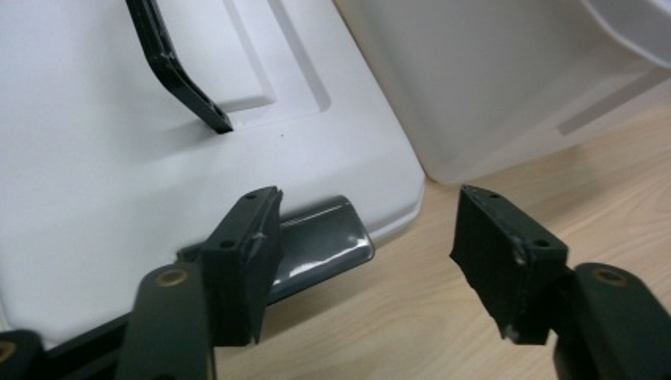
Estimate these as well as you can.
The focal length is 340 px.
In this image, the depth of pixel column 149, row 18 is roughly 10.9 centimeters.
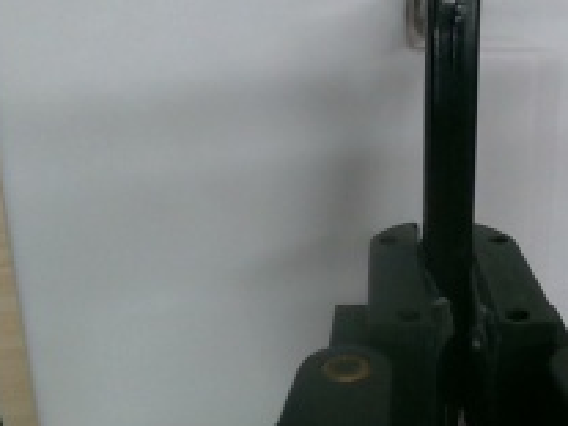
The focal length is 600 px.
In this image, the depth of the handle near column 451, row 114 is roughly 8.3 centimeters.
